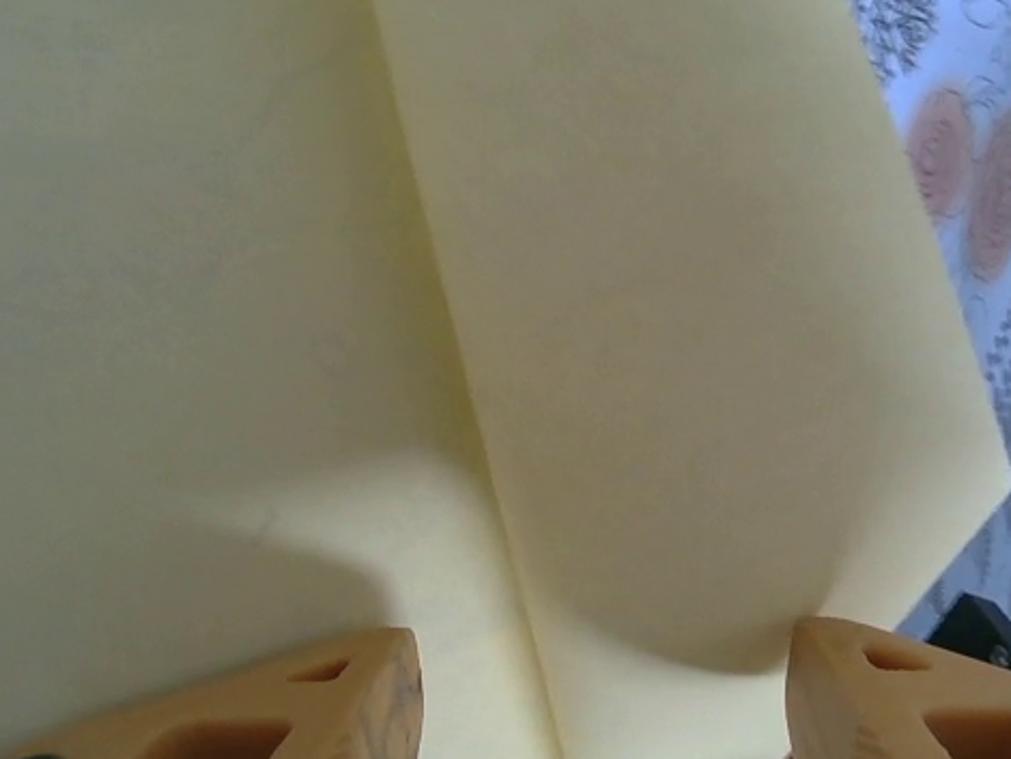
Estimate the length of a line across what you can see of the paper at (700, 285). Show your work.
Physical span ≈ 5.6 cm
Opposite edges: (463, 346), (928, 227)
Span in the image = sqrt((928 - 463)^2 + (346 - 227)^2) = 480 px
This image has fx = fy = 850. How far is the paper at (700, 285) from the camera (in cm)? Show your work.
Distance from the camera = focal length * physical span / span in the image = 850 * 5.6 / 480 = 9.9 cm
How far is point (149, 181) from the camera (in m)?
0.066
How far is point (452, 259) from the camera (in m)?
0.088
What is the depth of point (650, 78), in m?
0.087
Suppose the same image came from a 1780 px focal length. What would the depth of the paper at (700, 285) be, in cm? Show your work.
Distance from the camera = focal length * physical span / span in the image = 1780 * 5.6 / 480 = 20.8 cm
